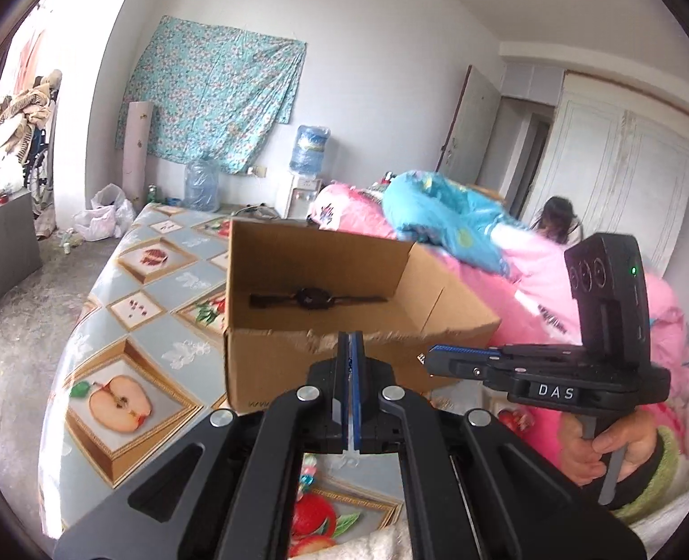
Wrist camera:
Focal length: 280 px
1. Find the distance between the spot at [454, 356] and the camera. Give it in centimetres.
17.5 centimetres
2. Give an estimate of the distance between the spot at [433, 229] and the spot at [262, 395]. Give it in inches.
22.3 inches
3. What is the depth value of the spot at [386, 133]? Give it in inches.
87.1 inches
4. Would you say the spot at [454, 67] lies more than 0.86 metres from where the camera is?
Yes
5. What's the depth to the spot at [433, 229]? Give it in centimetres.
64.9 centimetres
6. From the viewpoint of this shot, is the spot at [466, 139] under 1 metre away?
No
